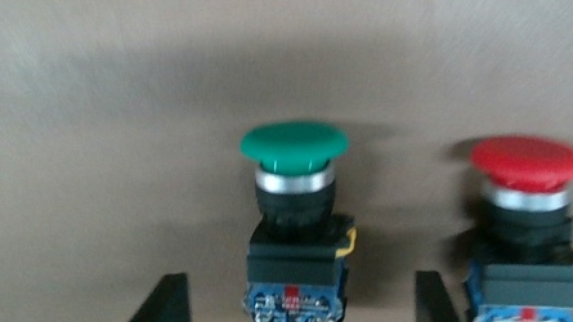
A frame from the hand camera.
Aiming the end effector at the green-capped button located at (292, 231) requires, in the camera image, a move up.
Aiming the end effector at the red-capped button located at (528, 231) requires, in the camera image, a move up.
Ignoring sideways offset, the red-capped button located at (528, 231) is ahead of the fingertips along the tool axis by 5 mm.
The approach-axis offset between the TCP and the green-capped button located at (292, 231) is 16 mm.
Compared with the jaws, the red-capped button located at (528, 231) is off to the right.
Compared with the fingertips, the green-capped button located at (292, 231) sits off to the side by 4 mm left.
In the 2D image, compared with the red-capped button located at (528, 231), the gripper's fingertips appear lower.
